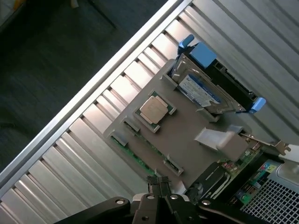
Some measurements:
(1) What's the minimum gripper opening that fits around the square silver processor chip located at [154, 109]? (in mm) Reply in plain English.
Solution: I'd estimate 50 millimeters.
(2) Along the viewing direction, how far away is the blue-labelled hard drive located at [201, 91]? (in mm) Reply in plain English.
Solution: Roughly 267 millimeters.
